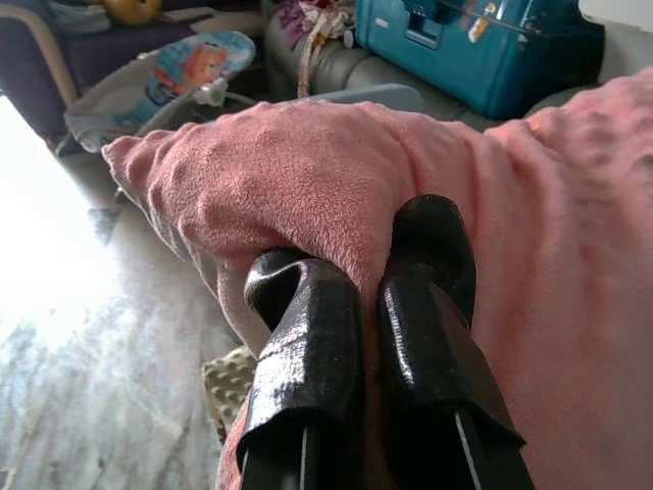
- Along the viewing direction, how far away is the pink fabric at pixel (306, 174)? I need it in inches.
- about 3.9 in
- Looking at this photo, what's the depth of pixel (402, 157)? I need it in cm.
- about 12.3 cm
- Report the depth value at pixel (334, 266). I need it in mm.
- about 83 mm
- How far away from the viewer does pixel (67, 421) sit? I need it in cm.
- about 85.8 cm
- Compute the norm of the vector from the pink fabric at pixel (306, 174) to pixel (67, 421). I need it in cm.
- about 101.0 cm
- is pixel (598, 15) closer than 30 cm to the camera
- no
